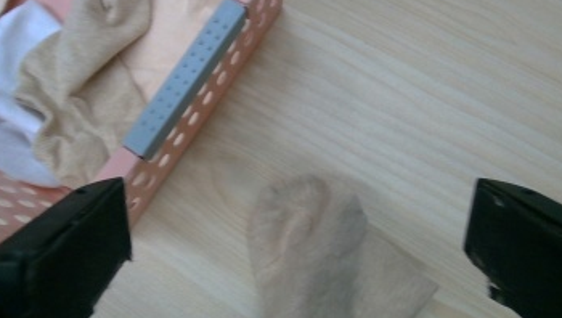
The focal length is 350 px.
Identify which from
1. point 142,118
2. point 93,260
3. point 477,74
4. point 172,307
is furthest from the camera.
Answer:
point 477,74

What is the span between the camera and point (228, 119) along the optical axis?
228 millimetres

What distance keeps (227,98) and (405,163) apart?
12.1 cm

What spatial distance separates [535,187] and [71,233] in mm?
245

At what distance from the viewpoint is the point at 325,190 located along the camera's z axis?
0.635 feet

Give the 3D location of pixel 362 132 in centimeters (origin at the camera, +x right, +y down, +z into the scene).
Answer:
(5.1, -1.7, 22.4)

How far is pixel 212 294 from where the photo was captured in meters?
0.207

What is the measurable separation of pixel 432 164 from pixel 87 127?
0.212 m

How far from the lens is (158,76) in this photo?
22.9 centimetres

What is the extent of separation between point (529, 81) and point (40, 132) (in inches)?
11.58

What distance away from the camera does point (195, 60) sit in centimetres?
14.6

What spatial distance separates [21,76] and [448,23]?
0.272m

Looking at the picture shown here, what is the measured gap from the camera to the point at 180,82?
14.5cm

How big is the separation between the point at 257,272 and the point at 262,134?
8.6 centimetres

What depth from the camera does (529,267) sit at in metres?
0.071

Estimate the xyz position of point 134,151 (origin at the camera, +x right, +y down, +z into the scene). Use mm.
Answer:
(-60, -3, 140)

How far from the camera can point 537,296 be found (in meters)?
0.070

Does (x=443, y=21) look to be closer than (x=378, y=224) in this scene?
No

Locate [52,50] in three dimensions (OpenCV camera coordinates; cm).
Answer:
(-14.5, -6.9, 21.5)

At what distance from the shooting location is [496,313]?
202mm

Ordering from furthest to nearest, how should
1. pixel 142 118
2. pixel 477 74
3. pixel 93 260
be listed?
pixel 477 74 → pixel 142 118 → pixel 93 260

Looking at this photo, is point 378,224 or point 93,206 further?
point 378,224

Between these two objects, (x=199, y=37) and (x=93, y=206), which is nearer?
(x=93, y=206)
